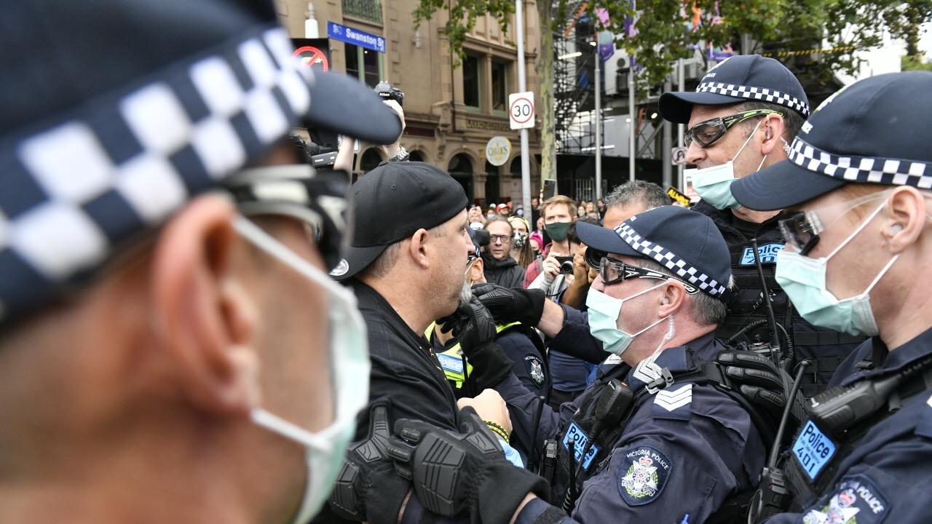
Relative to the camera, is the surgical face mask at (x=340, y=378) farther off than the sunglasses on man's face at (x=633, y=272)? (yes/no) no
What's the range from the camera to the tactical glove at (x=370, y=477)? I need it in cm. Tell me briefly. In this image, the depth of the tactical glove at (x=370, y=477) is roughly 70.5cm.
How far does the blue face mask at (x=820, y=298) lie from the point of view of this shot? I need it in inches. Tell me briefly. The distance between the lens and the blue face mask at (x=820, y=298) is 28.5in.
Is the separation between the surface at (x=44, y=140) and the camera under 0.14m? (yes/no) no
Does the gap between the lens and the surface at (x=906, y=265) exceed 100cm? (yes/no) no
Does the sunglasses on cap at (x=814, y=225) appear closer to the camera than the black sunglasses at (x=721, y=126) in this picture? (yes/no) yes
